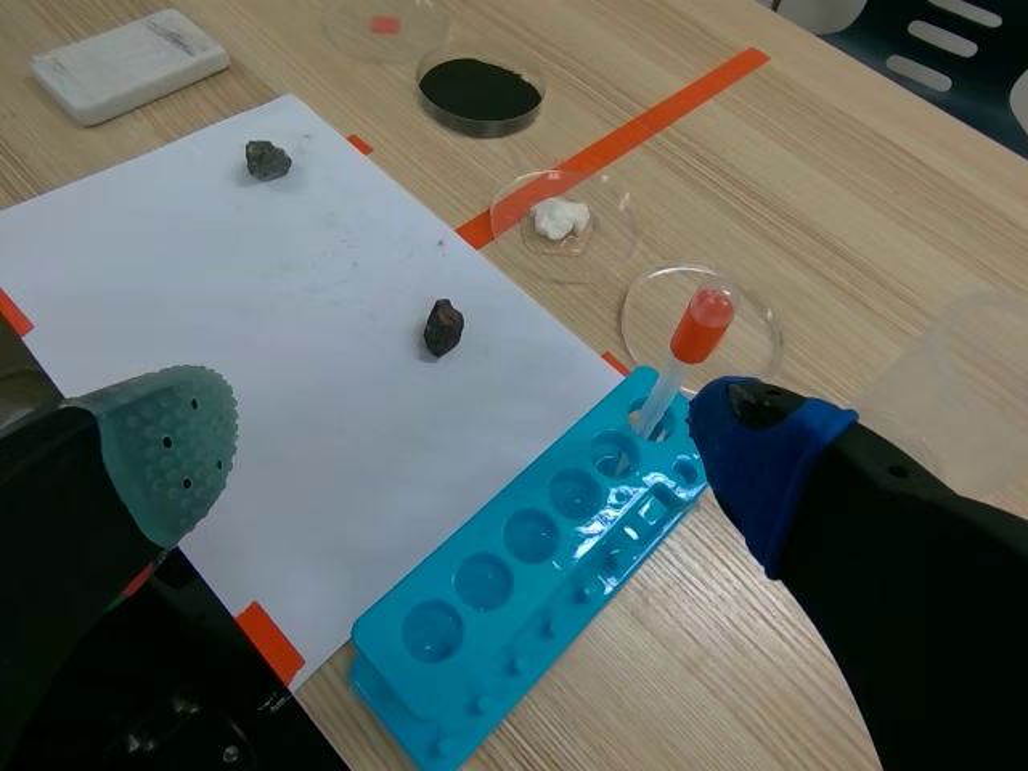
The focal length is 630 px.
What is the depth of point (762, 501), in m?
0.10
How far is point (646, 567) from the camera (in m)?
0.28
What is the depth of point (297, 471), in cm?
28.6
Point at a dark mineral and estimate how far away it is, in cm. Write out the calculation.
Location: (444, 328)
Endpoints: (435, 355), (452, 305)
Size in the image = √((452 − 435)² + (355 − 305)²) = 53 px
True size ≈ 2.7 cm
Distance from the camera = focal length × true size / size in the image = 630 × 2.7 / 53 = 32.1 cm
